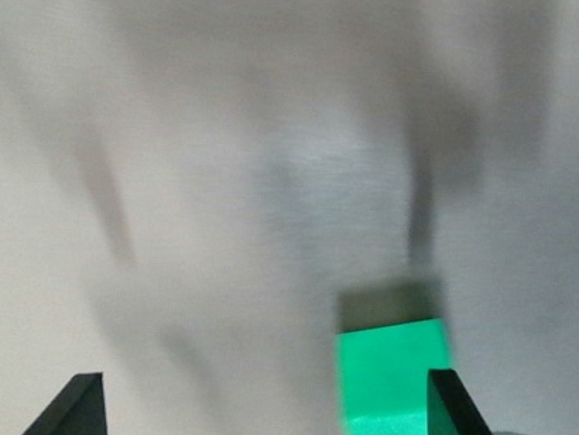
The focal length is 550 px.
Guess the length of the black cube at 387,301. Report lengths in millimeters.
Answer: Around 32 mm long.
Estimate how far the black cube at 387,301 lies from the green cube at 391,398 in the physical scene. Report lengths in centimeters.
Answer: Approximately 3.0 cm.
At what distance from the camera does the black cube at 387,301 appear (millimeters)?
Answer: Its depth is about 176 mm.
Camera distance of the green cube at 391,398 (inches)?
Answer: I'd say 6.2 in.
